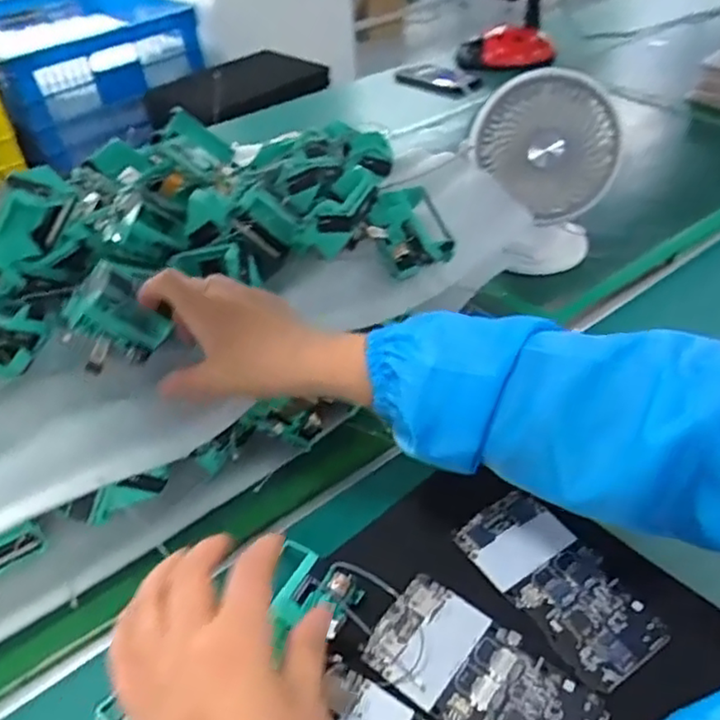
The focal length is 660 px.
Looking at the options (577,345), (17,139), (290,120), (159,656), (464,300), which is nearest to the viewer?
(159,656)

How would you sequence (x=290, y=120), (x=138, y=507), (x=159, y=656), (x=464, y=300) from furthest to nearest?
(x=290, y=120) → (x=464, y=300) → (x=138, y=507) → (x=159, y=656)

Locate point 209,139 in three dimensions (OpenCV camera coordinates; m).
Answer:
(-0.145, -0.212, 0.636)

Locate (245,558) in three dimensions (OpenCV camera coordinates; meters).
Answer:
(-0.054, 0.094, 0.313)

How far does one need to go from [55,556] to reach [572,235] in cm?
60.8

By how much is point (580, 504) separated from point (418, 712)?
0.146 meters

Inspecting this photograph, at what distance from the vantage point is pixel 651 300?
2.450ft

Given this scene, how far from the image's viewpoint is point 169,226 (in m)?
0.596

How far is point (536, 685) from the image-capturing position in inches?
14.78

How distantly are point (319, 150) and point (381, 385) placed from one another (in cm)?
31.8

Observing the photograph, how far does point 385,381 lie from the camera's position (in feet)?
1.355

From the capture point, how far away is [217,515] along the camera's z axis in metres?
0.503

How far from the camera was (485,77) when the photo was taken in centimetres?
142.4

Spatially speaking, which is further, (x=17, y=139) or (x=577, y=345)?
(x=17, y=139)

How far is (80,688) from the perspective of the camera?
421 mm

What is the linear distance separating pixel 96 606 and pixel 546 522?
0.313m

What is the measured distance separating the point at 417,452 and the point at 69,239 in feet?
1.205

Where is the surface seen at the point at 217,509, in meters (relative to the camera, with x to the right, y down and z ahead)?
(-0.109, 0.115, 0.506)

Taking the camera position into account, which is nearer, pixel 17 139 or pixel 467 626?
pixel 467 626

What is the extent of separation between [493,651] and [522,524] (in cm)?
9.5

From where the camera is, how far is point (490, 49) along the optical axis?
1.528m

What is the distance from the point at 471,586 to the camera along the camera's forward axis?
1.389ft

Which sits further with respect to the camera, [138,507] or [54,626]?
[138,507]
